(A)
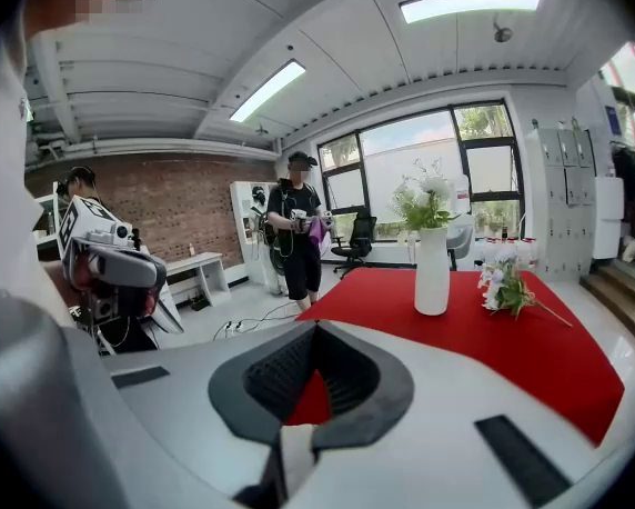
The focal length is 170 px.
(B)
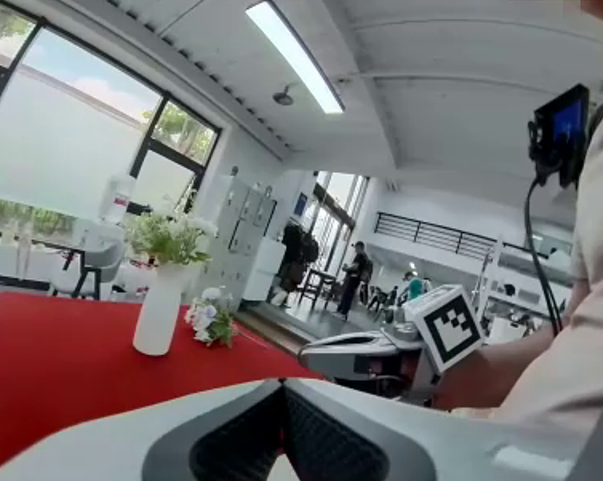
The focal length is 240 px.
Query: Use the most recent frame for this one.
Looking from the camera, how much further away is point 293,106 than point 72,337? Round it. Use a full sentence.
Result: The depth of point 293,106 exceeds that of point 72,337 by 2.5 metres.
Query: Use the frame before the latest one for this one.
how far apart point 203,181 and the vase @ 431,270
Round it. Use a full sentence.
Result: The estimated distance from the vase @ 431,270 to point 203,181 is 3.5 metres.
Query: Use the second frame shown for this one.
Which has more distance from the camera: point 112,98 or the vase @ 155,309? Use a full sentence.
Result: Of the vase @ 155,309 and point 112,98, the camera is farther from point 112,98.
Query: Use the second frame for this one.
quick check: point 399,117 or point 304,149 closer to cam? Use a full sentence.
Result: In the comparison between point 399,117 and point 304,149, the closer to the camera is point 399,117.
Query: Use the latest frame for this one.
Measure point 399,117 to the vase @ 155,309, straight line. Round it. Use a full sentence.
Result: Between point 399,117 and the vase @ 155,309, the distance is 2.8 metres.
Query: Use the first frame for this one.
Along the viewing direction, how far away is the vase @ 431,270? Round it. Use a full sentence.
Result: The vase @ 431,270 is at a depth of 0.4 metres.
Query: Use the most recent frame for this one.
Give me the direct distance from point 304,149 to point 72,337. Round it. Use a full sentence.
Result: Going straight from point 304,149 to point 72,337 covers 4.1 metres.
